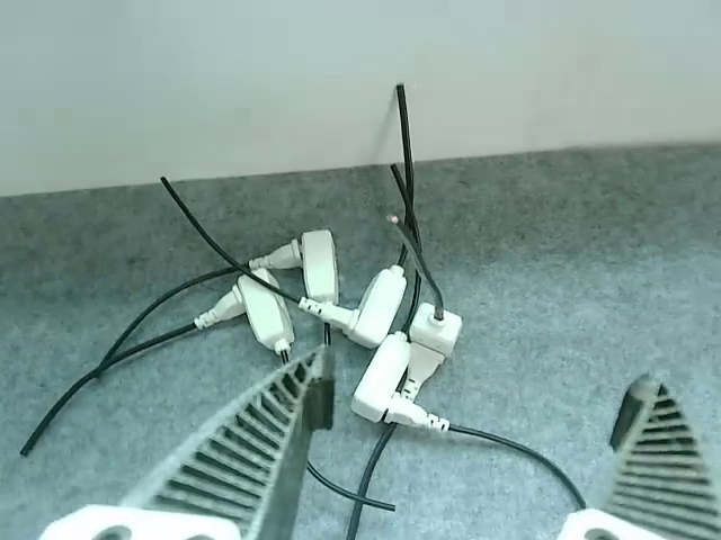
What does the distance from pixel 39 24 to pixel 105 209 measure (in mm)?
150

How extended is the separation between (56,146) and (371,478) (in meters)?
0.316

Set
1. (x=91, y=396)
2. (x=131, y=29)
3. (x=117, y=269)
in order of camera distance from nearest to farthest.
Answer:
1. (x=131, y=29)
2. (x=91, y=396)
3. (x=117, y=269)

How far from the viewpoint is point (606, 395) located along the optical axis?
33.8cm

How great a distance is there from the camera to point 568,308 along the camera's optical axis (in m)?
0.367

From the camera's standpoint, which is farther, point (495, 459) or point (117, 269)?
point (117, 269)

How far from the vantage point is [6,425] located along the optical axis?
12.74 inches

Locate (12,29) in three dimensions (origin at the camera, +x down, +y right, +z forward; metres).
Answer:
(-0.136, -0.201, 0.282)

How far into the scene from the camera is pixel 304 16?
0.298 meters

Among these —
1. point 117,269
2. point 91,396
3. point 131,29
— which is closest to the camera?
point 131,29

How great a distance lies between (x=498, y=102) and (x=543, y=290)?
14.4cm

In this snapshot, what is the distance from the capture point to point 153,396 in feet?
1.096

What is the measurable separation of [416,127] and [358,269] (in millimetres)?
120

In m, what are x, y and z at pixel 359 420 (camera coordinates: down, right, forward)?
(0.097, -0.007, 0.328)

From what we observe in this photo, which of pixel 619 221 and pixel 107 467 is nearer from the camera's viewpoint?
pixel 107 467

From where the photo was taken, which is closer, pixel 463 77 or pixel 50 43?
pixel 50 43

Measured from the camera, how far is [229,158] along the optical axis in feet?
1.301

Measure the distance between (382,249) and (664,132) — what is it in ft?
0.870

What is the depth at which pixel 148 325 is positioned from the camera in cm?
35.7

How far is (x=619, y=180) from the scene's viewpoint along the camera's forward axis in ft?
1.377

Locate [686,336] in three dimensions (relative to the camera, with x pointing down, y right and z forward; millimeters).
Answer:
(46, 221, 357)

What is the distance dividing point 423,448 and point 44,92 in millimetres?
328

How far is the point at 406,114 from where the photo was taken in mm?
373
